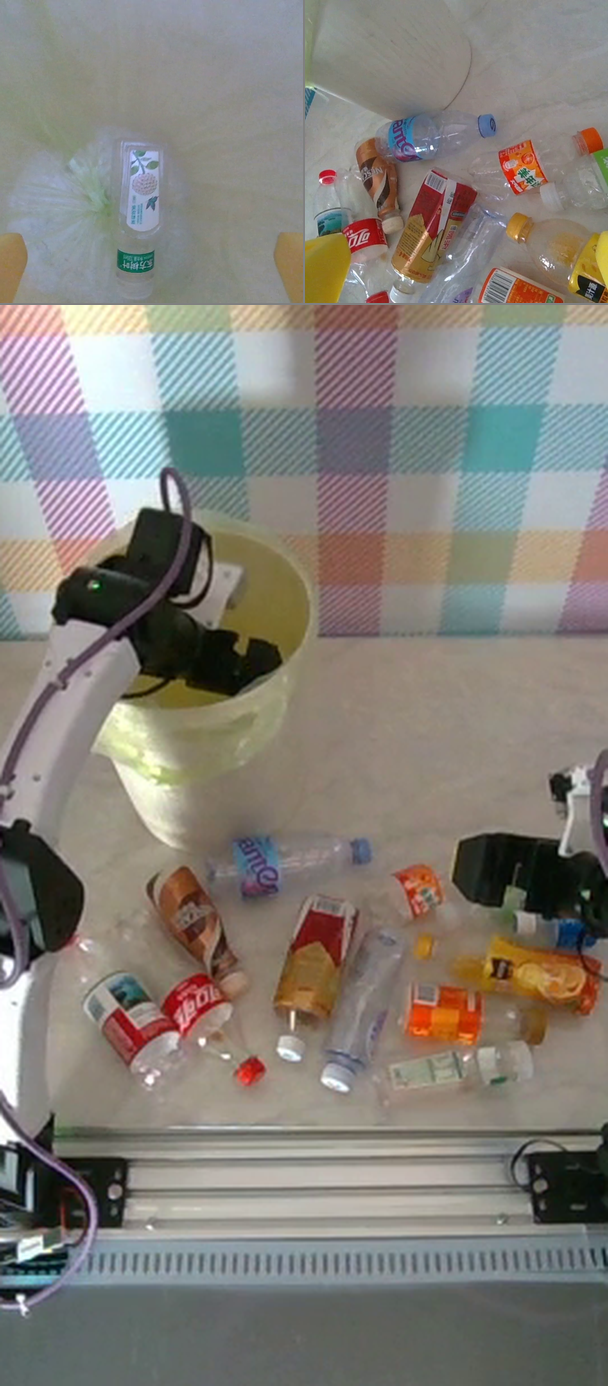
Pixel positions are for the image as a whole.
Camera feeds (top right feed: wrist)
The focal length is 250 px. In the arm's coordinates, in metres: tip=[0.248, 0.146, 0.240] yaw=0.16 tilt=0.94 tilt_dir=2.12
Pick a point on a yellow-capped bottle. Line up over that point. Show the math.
Yellow-capped bottle: pixel (550, 246)
Where the gripper would land: (557, 248)
Offset right in the image ≈ -0.007 m
Offset up in the image ≈ 0.002 m
Image right, in the arm's axes = (cos(yaw), sin(yaw)) = (cos(0.16), sin(0.16)) = (0.987, 0.159)
Image up, in the arm's axes = (-sin(yaw), cos(yaw)) = (-0.159, 0.987)
Move = offset right × image right + offset up × image up = -0.007 × (0.987, 0.159) + 0.002 × (-0.159, 0.987) = (-0.007, 0.001) m
New position = tip + move = (0.248, 0.146) + (-0.007, 0.001) = (0.241, 0.147) m
Length of the move = √((-0.007)² + 0.001²) = 0.007 m
Lined up already (within 0.02 m)? 0.007 < 0.02, so yes
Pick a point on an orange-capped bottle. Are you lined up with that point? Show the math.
Orange-capped bottle: pixel (534, 165)
Where the gripper would land: (557, 248)
Offset right in the image ≈ -0.012 m
Offset up in the image ≈ 0.086 m
Image right, in the arm's axes = (cos(yaw), sin(yaw)) = (cos(0.16), sin(0.16)) = (0.987, 0.159)
Image up, in the arm's axes = (-sin(yaw), cos(yaw)) = (-0.159, 0.987)
Move = offset right × image right + offset up × image up = -0.012 × (0.987, 0.159) + 0.086 × (-0.159, 0.987) = (-0.026, 0.083) m
New position = tip + move = (0.248, 0.146) + (-0.026, 0.083) = (0.222, 0.229) m
Length of the move = √((-0.026)² + 0.083²) = 0.087 m
Lined up (within 0.02 m)? 0.087 ≥ 0.02, so no
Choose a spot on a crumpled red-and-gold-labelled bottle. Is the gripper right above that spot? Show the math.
Crumpled red-and-gold-labelled bottle: pixel (432, 221)
Where the gripper would land: (557, 248)
Offset right in the image ≈ -0.143 m
Offset up in the image ≈ 0.034 m
Image right, in the arm's axes = (cos(yaw), sin(yaw)) = (cos(0.16), sin(0.16)) = (0.987, 0.159)
Image up, in the arm's axes = (-sin(yaw), cos(yaw)) = (-0.159, 0.987)
Move = offset right × image right + offset up × image up = -0.143 × (0.987, 0.159) + 0.034 × (-0.159, 0.987) = (-0.147, 0.011) m
New position = tip + move = (0.248, 0.146) + (-0.147, 0.011) = (0.101, 0.157) m
Length of the move = √((-0.147)² + 0.011²) = 0.147 m
Lined up (within 0.02 m)? 0.147 ≥ 0.02, so no
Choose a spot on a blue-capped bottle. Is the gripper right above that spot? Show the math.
Blue-capped bottle: pixel (434, 134)
Where the gripper would land: (557, 248)
Offset right in the image ≈ -0.148 m
Offset up in the image ≈ 0.156 m
Image right, in the arm's axes = (cos(yaw), sin(yaw)) = (cos(0.16), sin(0.16)) = (0.987, 0.159)
Image up, in the arm's axes = (-sin(yaw), cos(yaw)) = (-0.159, 0.987)
Move = offset right × image right + offset up × image up = -0.148 × (0.987, 0.159) + 0.156 × (-0.159, 0.987) = (-0.171, 0.130) m
New position = tip + move = (0.248, 0.146) + (-0.171, 0.130) = (0.077, 0.276) m
Length of the move = √((-0.171)² + 0.130²) = 0.215 m
Lined up (within 0.02 m)? 0.215 ≥ 0.02, so no
